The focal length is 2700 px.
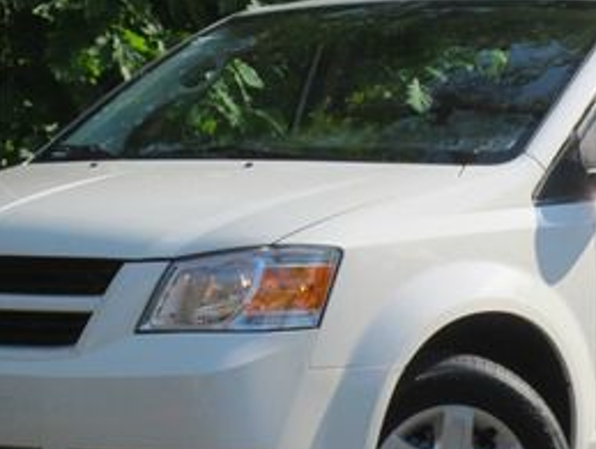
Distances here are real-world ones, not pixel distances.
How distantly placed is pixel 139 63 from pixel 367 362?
269 inches

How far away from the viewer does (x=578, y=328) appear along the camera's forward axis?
721cm

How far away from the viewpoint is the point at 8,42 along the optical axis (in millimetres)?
13637

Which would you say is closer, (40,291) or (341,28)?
(40,291)

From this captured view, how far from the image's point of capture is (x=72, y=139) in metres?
8.17

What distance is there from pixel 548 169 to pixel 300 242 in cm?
97

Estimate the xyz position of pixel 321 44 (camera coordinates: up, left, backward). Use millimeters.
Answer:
(541, -69, -8143)

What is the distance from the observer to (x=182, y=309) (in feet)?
21.4

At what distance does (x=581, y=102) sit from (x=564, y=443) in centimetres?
98

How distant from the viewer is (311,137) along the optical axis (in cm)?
762

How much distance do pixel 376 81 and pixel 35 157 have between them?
1068mm

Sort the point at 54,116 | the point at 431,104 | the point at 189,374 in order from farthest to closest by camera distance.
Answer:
1. the point at 54,116
2. the point at 431,104
3. the point at 189,374

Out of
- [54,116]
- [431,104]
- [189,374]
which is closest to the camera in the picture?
[189,374]

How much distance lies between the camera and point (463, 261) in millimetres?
6882

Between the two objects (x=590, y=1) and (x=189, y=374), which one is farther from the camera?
(x=590, y=1)

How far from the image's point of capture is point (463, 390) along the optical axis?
6.87 meters

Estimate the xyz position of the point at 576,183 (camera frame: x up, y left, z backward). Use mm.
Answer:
(112, -754, -7304)

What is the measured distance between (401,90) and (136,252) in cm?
139

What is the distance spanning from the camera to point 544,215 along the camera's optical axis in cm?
716

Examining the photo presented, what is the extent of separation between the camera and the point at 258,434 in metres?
6.44

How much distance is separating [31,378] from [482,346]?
1.27 m

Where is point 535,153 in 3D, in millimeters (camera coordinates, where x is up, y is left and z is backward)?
(192, -637, -7256)

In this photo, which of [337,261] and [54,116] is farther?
[54,116]
